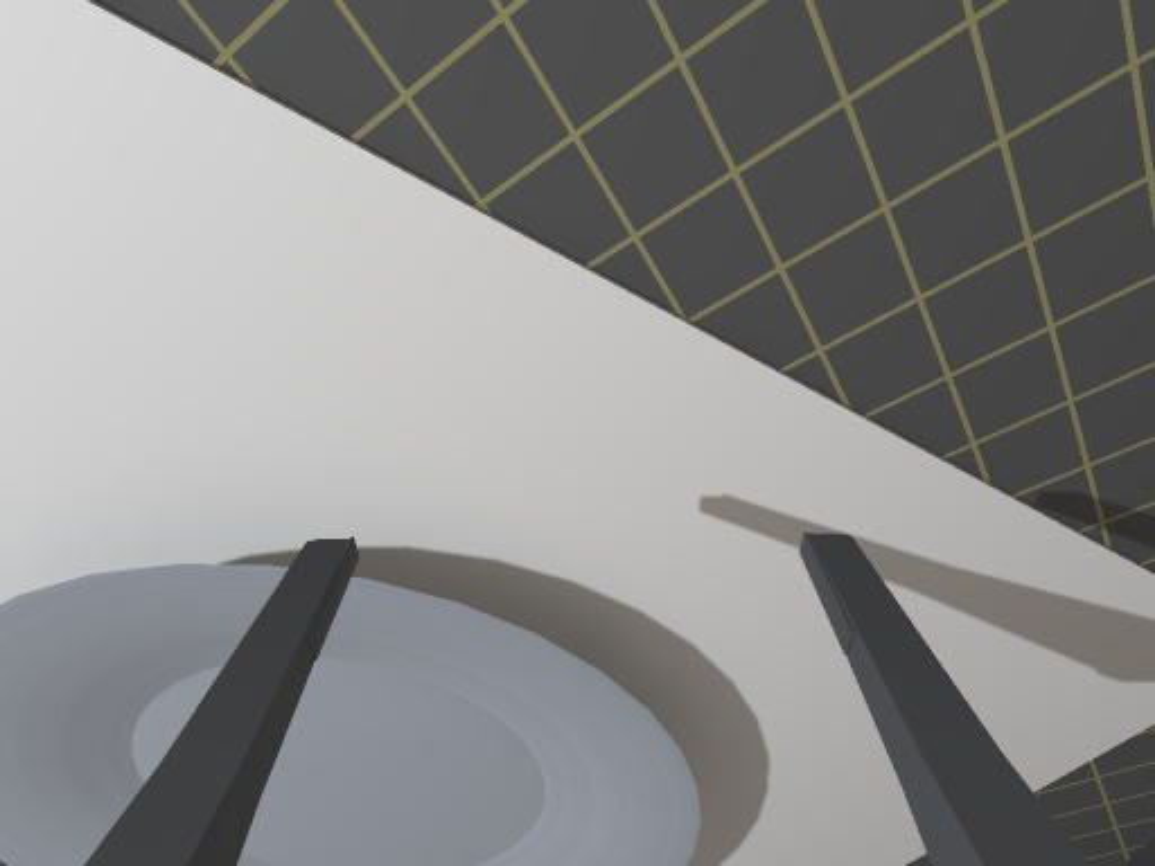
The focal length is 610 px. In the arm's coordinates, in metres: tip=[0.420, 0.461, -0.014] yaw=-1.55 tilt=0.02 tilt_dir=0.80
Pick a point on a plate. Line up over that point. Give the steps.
Plate: at (368, 738)
Where the gripper would land: (579, 400)
Gap right in the picture ≈ -0.074 m
Gap up in the picture ≈ -0.131 m
Picture right, in the arm's axes = (cos(yaw), sin(yaw)) = (cos(-1.55), sin(-1.55)) = (0.021, -1.000)
Picture up, in the arm's axes = (-sin(yaw), cos(yaw)) = (1.000, 0.021)
Move = gap right * picture right + gap up * picture up = -0.074 * (0.021, -1.000) + (-0.131) * (1.000, 0.021) = (-0.133, 0.071) m
Target = tip + move = (0.420, 0.461) + (-0.133, 0.071) = (0.287, 0.532) m
Length of the move = sqrt((-0.133)^2 + 0.071^2) = 0.151 m
Already lined up (within 0.02 m)? 0.151 >= 0.02, so no
